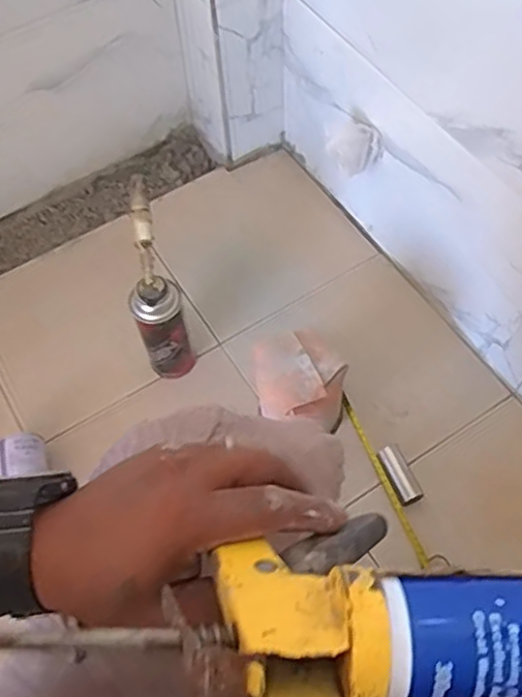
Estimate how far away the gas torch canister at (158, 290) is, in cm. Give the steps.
Endpoints: (130, 183), (191, 370)
Physical size ≈ 25.6 cm
Size in the image = √((191 - 130)² + (370 - 183)²) = 197 px
Focal length ≈ 680 px
Depth = focal length × physical size / size in the image = 680 × 25.6 / 197 = 88.4 cm
